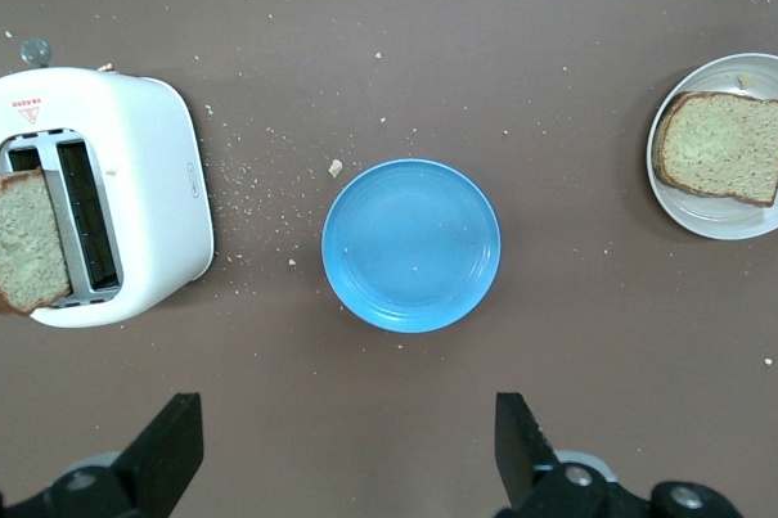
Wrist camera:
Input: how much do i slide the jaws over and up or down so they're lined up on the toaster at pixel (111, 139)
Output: Left by 21.1 centimeters, up by 10.2 centimeters
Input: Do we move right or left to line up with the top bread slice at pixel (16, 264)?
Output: Left
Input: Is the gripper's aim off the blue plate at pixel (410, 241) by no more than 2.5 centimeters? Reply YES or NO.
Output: NO
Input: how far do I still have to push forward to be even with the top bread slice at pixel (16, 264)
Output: 21.0 centimeters
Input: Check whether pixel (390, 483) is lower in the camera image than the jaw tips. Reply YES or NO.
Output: YES
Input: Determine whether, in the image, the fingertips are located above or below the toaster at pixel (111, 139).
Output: Below
